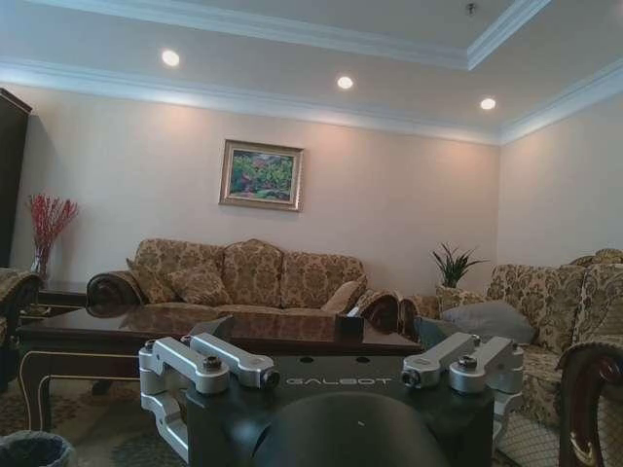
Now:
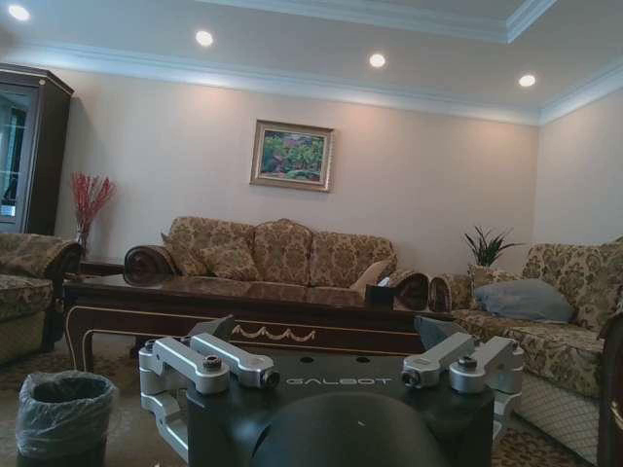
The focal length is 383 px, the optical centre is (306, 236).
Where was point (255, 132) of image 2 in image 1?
[224, 152]
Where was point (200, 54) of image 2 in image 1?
[166, 74]
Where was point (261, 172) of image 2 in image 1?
[230, 192]
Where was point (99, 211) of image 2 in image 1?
[60, 234]
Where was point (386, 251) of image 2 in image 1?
[357, 271]
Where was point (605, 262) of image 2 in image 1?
[563, 285]
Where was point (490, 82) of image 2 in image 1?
[453, 104]
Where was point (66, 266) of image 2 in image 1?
[22, 299]
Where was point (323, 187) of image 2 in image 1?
[293, 206]
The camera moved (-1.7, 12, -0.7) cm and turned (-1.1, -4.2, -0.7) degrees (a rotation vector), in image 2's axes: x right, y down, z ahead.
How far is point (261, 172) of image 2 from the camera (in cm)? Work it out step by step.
Match in image 1: (230, 192)
Lens distortion: small
With the camera's turn undone = (230, 192) rotated by (1.1, 4.2, 0.7) degrees = (259, 184)
Disparity in y = 184 - 172 = 12 px
Pixels from centre = 184 - 236 = -52 px
Depth = (focal length × move down - pixels from centre × move ahead) / disparity = (383 × 12 - (-52) × (-0.7)) / 12 = (4596 - 36.4) / 12 = 4559.6 / 12 = 380.0 cm
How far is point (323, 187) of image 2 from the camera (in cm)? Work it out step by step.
Match in image 1: (293, 206)
Lens distortion: small
With the camera's turn undone = (293, 206) rotated by (1.1, 4.2, 0.7) degrees = (322, 199)
Disparity in y = 199 - 187 = 12 px
Pixels from centre = 199 - 236 = -37 px
Depth = (focal length × move down - pixels from centre × move ahead) / disparity = (383 × 12 - (-37) × (-0.7)) / 12 = (4596 - 25.9) / 12 = 4570.1 / 12 = 380.8 cm
